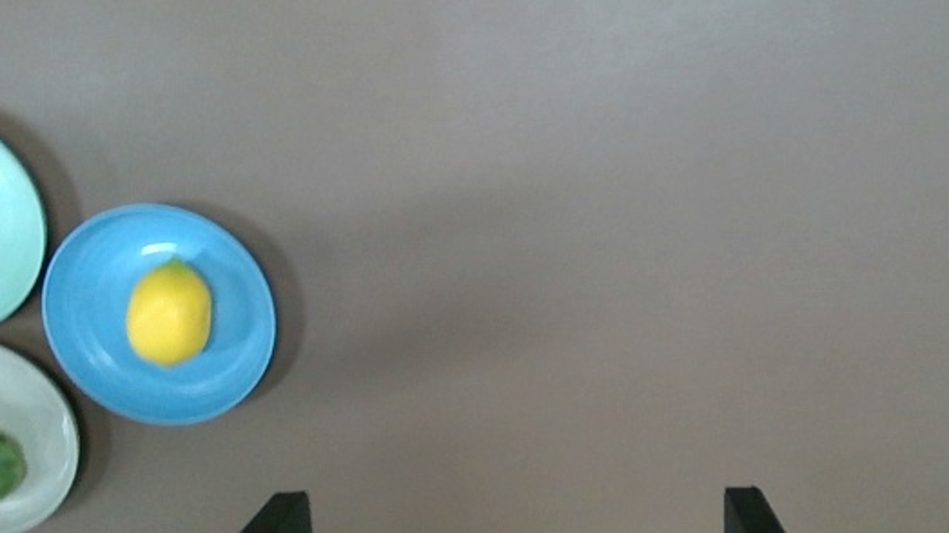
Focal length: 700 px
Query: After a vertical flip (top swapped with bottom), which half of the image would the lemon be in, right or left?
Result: left
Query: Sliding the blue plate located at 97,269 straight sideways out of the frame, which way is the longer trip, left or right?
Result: right
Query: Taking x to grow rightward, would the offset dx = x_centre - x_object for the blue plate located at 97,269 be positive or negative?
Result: positive
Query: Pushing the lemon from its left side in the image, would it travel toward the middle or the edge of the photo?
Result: the middle
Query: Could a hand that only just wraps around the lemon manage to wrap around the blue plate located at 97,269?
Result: no
